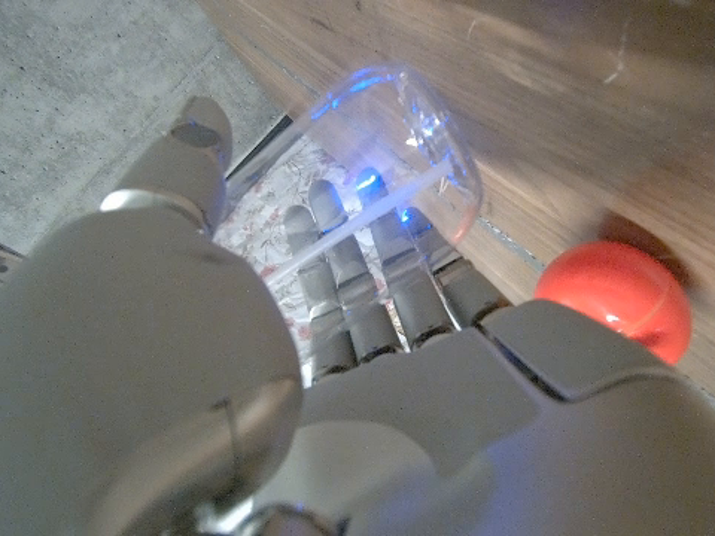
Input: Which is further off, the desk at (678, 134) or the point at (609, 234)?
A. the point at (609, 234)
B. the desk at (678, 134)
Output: A. the point at (609, 234)
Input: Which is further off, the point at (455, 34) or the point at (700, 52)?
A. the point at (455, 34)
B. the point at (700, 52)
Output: A. the point at (455, 34)
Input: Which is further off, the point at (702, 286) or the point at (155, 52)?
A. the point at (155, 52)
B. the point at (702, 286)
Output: A. the point at (155, 52)
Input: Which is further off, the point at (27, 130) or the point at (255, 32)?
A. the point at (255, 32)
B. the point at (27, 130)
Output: B. the point at (27, 130)
